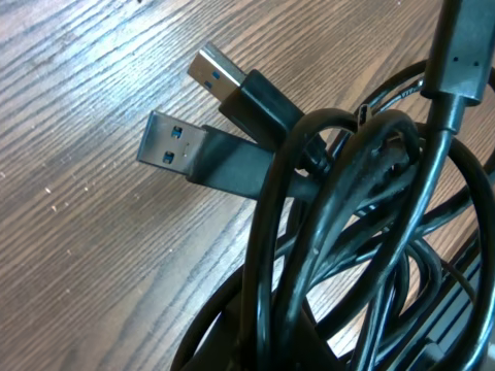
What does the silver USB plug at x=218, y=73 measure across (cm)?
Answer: Approx. 1.1 cm.
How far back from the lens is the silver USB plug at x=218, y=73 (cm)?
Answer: Approx. 7.7 cm.
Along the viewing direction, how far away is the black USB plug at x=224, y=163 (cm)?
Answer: Approx. 8.0 cm.
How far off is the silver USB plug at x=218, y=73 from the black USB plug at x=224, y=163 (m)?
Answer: Approx. 0.021 m.
